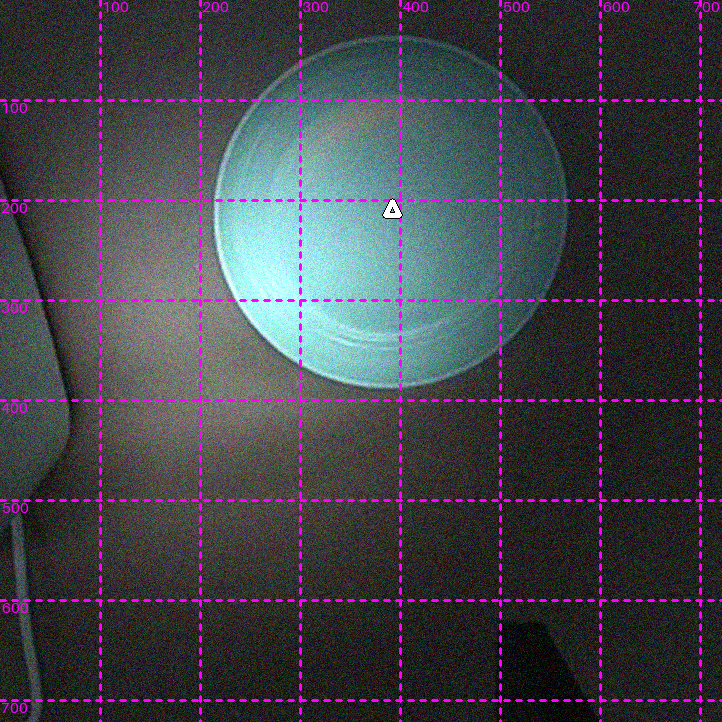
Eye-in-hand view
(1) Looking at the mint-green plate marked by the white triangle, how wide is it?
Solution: 20.0 cm
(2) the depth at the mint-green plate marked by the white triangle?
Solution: 53.8 cm
